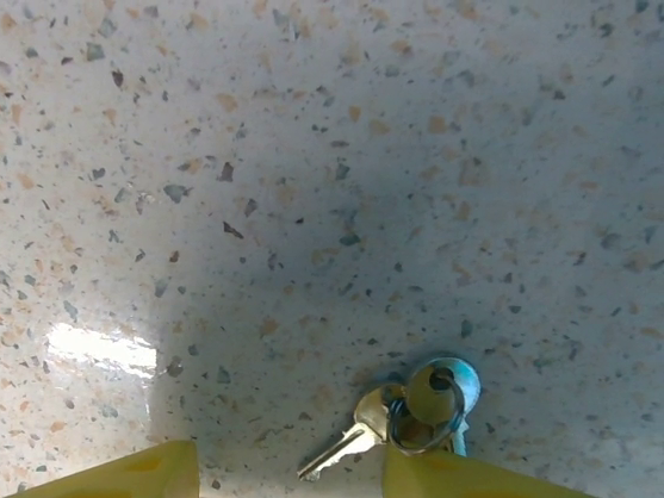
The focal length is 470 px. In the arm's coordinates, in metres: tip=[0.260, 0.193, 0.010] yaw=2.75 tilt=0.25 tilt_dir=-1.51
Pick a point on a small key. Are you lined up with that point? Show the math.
Small key: at (366, 434)
Where the gripper would land: (292, 457)
Error right in the image: about 0.015 m
Error up in the image: about 0.006 m
Image right, in the arm's axes = (cos(yaw), sin(yaw)) = (cos(2.75), sin(2.75)) = (-0.924, 0.382)
Image up, in the arm's axes = (-sin(yaw), cos(yaw)) = (-0.382, -0.924)
Move = error right * image right + error up * image up = 0.015 * (-0.924, 0.382) + 0.006 * (-0.382, -0.924) = (-0.016, 0.000) m
Goal = tip + move = (0.260, 0.193) + (-0.016, 0.000) = (0.244, 0.193) m
Distance to move = sqrt((-0.016)^2 + 0.000^2) = 0.016 m
Lined up (within 0.02 m)? 0.016 < 0.02, so yes
